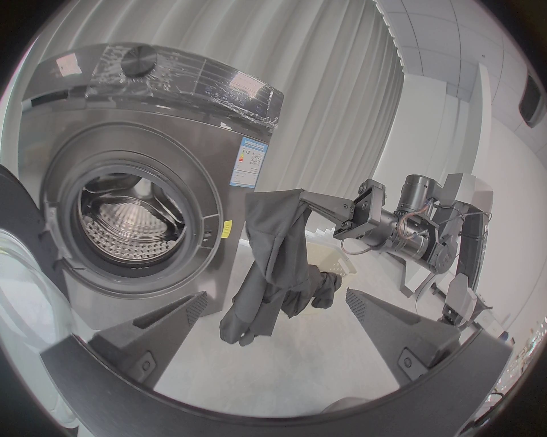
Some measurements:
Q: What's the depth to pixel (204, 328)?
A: 499 millimetres
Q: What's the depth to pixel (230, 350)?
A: 457 millimetres
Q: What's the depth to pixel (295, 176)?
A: 1049 millimetres
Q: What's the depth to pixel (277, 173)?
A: 935 millimetres
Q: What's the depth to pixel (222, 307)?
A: 579 millimetres
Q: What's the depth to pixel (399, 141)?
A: 1609 millimetres
